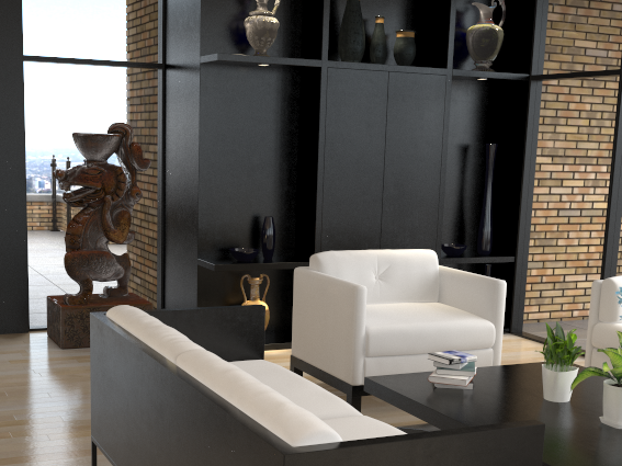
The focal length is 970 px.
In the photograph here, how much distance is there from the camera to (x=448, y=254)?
306 inches

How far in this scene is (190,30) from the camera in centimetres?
707

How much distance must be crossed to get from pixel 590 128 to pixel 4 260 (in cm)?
440

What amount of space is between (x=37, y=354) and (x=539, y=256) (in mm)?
3891

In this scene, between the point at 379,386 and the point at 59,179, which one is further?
the point at 59,179

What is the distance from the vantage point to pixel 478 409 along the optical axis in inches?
169

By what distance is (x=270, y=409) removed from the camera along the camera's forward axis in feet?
8.53

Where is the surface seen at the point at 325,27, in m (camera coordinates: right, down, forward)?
(0.10, -1.41, 6.92)

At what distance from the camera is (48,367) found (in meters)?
6.21

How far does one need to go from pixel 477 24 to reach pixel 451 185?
1247 mm

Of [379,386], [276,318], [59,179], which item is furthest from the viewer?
[276,318]

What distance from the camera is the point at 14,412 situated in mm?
5166

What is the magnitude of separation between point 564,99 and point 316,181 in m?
2.01

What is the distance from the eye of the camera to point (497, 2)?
7.94 metres

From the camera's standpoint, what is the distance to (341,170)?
708cm

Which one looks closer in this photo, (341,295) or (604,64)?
(341,295)

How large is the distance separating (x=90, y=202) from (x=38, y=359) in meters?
1.21

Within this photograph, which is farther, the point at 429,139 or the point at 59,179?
the point at 429,139

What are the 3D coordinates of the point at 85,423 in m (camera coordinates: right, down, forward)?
(-1.19, 1.01, 5.02)

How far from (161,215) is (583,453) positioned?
470cm

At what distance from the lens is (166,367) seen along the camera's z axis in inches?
126

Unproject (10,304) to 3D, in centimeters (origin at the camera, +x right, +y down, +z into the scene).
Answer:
(-226, 53, 720)

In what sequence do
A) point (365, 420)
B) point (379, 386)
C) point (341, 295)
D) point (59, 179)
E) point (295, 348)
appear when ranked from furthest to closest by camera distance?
point (59, 179)
point (295, 348)
point (341, 295)
point (379, 386)
point (365, 420)
